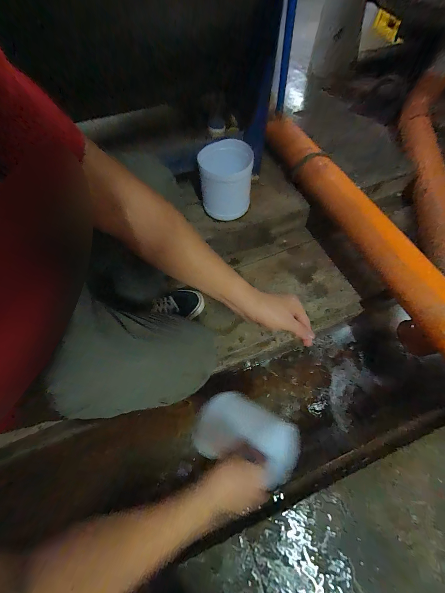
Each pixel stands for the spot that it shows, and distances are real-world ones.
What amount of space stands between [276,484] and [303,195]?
83.8 centimetres

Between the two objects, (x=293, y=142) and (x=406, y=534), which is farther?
(x=293, y=142)

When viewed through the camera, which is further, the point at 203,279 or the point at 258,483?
the point at 258,483

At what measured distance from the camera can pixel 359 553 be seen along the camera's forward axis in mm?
464

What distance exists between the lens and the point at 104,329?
36.2cm

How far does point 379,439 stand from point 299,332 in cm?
45.8

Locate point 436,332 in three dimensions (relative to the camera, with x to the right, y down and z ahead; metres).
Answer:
(0.462, 0.079, 0.487)

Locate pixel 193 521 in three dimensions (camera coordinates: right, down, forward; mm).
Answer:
(-40, 310, 311)

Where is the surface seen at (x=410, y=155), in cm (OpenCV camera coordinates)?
(95.9, -71.9, 115.2)

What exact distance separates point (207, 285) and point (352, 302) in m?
0.552

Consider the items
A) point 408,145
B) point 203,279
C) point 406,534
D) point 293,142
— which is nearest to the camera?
point 203,279

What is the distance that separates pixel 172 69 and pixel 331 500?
1385 millimetres

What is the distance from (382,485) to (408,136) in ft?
4.726

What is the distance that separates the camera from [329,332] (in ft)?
2.828

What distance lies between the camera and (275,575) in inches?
18.07

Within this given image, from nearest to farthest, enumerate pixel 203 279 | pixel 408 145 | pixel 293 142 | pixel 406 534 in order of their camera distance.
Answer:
pixel 203 279 → pixel 406 534 → pixel 293 142 → pixel 408 145

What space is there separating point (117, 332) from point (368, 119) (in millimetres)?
1506

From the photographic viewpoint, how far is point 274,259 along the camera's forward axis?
79.9cm

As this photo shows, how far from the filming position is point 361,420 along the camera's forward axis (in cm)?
73.2

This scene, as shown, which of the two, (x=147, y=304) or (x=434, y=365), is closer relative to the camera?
(x=147, y=304)

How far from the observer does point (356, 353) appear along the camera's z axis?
0.831 metres

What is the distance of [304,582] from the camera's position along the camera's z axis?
45.4cm

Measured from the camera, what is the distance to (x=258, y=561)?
1.533ft
